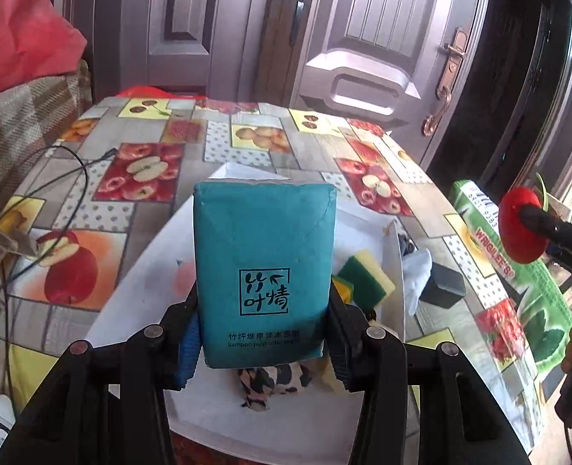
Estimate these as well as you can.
lens-to-fruit-print cloth at <164, 146> distance	40.5 centimeters
green-and-yellow sponge pixel	<366, 278>
the patterned cloth at <274, 380> camera depth	17.6 centimeters
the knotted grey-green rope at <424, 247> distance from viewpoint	knotted grey-green rope not visible
